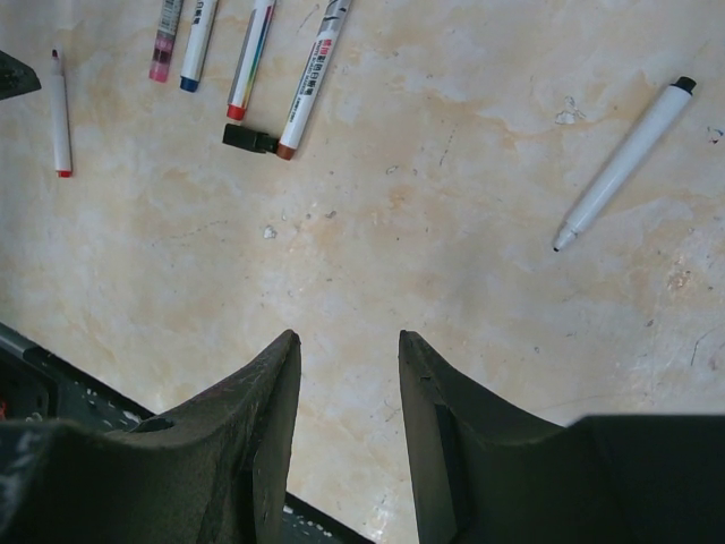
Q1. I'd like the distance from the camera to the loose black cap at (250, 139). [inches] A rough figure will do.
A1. 10

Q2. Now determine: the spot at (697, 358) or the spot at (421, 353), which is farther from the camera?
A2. spot at (697, 358)

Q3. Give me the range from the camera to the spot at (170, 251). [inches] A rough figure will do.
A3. 12

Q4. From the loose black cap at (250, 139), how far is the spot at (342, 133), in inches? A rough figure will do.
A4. 2

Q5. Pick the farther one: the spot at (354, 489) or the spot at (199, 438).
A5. spot at (354, 489)

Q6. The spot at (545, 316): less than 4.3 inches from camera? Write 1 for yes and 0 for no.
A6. 0

